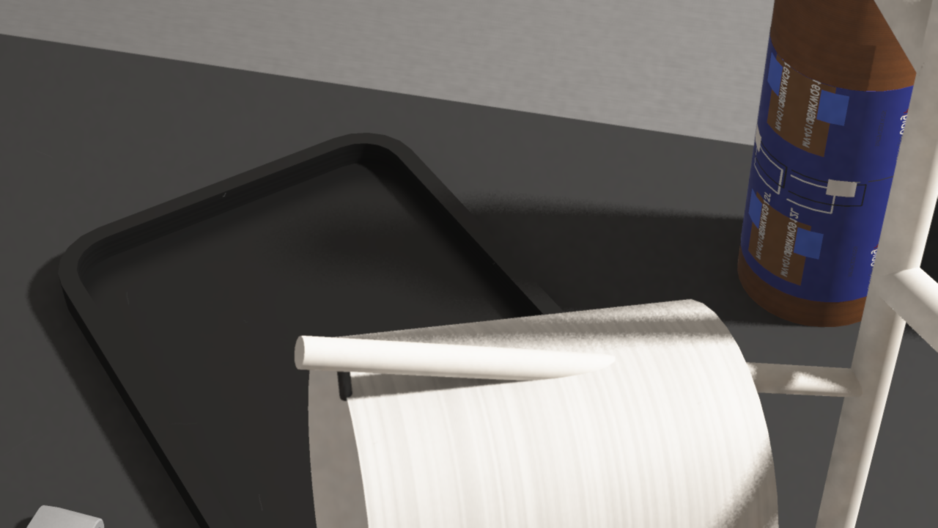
Q1. Give the range difference of the point at <564, 303> relative to the point at <336, 418>. Use inches.
A1. It's 13.9 inches farther away.

Q2. Tell me the distance between the point at <495, 494> and the point at <322, 510>. Use inches.
A2. Straight line: 2.6 inches.

Q3. Which one is more in the foreground, the point at <322, 510> or the point at <218, 383>?
A3. The point at <322, 510>, it seems.

Q4. As seen in the photo, which lies farther from the camera: the point at <916, 182> or the point at <28, 419>?
A4. The farther one is the point at <28, 419>.

Q5. Camera distance of the point at <495, 494>? Use inches.
A5. It's roughly 11.9 inches from the lens.

